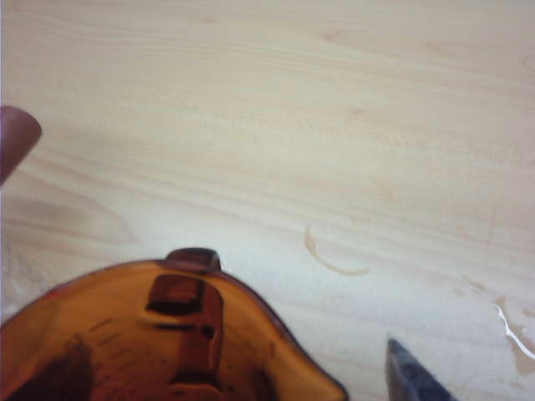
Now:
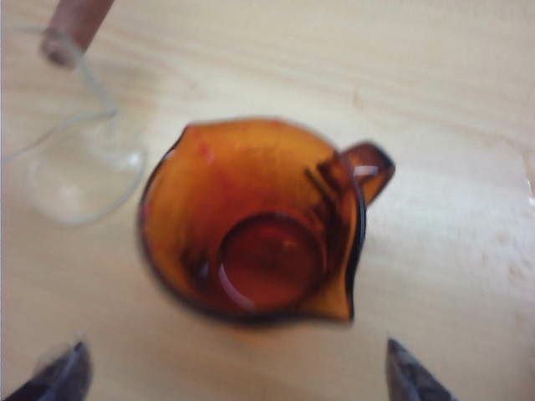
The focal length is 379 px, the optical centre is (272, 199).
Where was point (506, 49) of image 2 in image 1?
[460, 185]
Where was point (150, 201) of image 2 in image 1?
moved
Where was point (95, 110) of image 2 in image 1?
[5, 258]
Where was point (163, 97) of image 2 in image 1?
[88, 240]
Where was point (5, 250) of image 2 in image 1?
out of view
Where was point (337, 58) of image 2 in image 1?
[286, 195]
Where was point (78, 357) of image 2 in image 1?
on the gripper
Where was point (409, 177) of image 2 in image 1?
[374, 336]
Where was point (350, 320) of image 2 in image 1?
out of view
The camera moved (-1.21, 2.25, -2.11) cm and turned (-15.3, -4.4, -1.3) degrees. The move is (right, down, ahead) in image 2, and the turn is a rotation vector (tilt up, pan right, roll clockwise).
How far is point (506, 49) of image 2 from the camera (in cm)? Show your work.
Same point in image 1: (460, 185)
Lens distortion: small
Corrected for the turn = (460, 185) rotated by (15.3, 4.4, 1.3) degrees = (509, 82)
Shift in y = 82 − 49 = 33 px
Pixels from centre = 82 − 199 = -117 px
Depth = (focal length × move down − pixels from centre × move ahead) ÷ shift = (379 × 2.25 − (-117) × (-2.11)) ÷ 33 = (852.75 − 246.87) ÷ 33 = 605.88 ÷ 33 = 18.4 cm
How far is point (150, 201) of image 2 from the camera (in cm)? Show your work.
Same point in image 1: it moved, so can't triangulate
Estimated depth ≈ 10.0 cm
